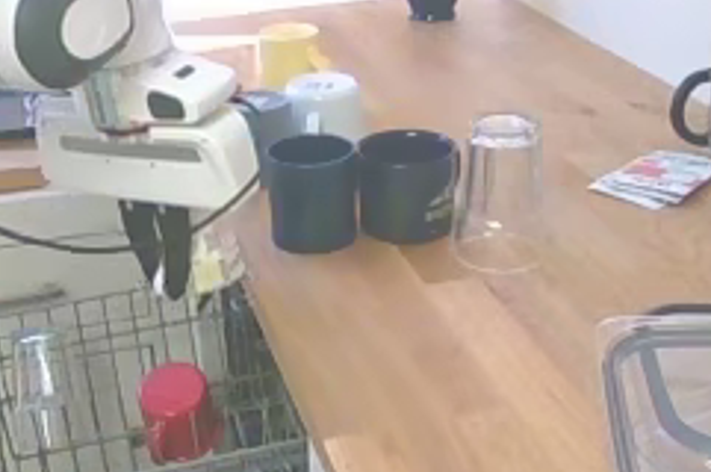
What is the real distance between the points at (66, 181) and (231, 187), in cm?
17.0
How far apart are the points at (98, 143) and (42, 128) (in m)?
0.056
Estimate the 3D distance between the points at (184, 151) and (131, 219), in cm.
10.2
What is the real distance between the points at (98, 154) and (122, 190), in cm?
3.5
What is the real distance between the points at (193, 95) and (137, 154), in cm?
9.1
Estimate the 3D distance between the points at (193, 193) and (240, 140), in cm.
5.9
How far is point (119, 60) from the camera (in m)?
0.868
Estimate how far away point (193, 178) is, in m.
0.905
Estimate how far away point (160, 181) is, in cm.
92.4
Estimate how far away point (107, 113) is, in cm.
88.8
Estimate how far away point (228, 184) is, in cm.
88.7
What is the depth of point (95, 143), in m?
0.946
